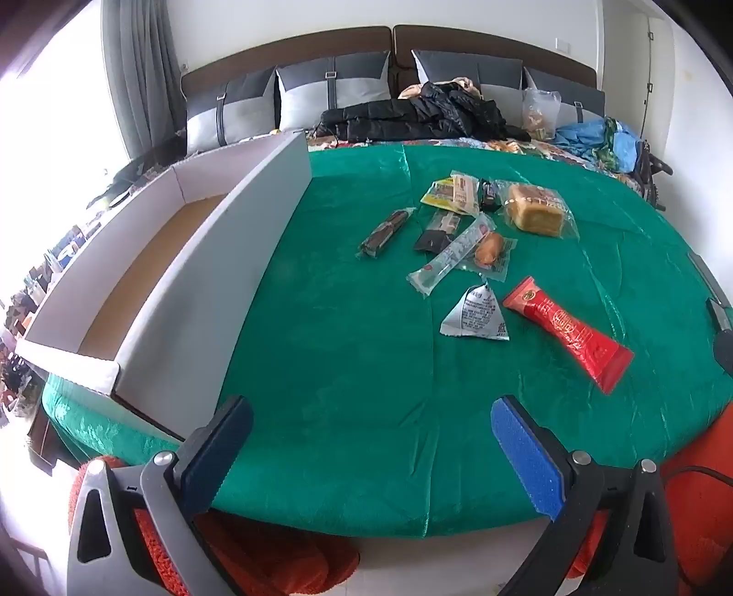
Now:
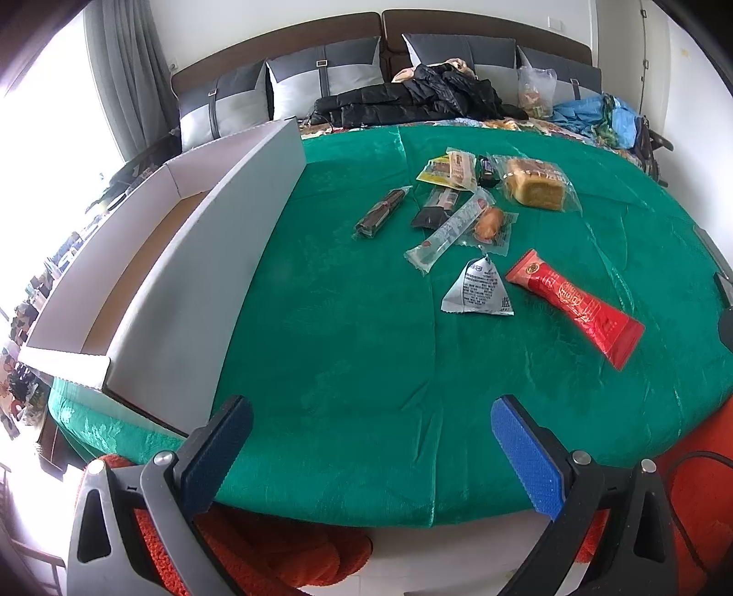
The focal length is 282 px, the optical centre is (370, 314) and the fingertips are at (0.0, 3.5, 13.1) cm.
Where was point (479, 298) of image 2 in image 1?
[477, 323]
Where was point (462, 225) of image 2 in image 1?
[464, 250]
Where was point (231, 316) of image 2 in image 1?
[234, 327]
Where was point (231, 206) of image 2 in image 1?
[241, 221]
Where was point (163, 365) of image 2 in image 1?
[170, 373]
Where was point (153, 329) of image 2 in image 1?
[163, 337]
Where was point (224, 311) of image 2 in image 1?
[228, 322]
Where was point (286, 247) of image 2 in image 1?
[290, 262]
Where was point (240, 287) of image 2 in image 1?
[244, 299]
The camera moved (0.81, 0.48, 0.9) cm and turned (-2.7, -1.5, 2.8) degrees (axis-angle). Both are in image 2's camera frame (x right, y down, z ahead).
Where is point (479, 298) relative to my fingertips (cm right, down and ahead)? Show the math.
Match in image 1: (477, 323)
Lens distortion: small
With the camera's turn undone = (477, 323) rotated by (2.7, 1.5, -2.8) degrees = (486, 304)
Shift in x = 486 - 479 = 7 px, too small to triangulate
Depth ~ 21.0 cm
Right of the camera ~ 8.6 cm
Down from the camera ~ -1.3 cm
From the fingertips = (right, down, depth) - fingertips = (8.6, -1.3, 21.0) - (0.0, 3.5, 13.1) = (8.6, -4.8, 7.9) cm
Between the fingers? no
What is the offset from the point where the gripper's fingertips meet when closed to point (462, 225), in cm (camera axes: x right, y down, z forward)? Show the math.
Match in image 1: (464, 250)
Lens distortion: small
With the camera's turn undone = (464, 250) rotated by (2.7, 1.5, -2.8) degrees = (470, 230)
Shift in x = 470 - 462 = 8 px, too small to triangulate
Depth ~ 27.2 cm
Right of the camera ~ 9.6 cm
Down from the camera ~ -9.2 cm
From the fingertips = (right, down, depth) - fingertips = (9.6, -9.2, 27.2) - (0.0, 3.5, 13.1) = (9.6, -12.7, 14.1) cm
Between the fingers? no
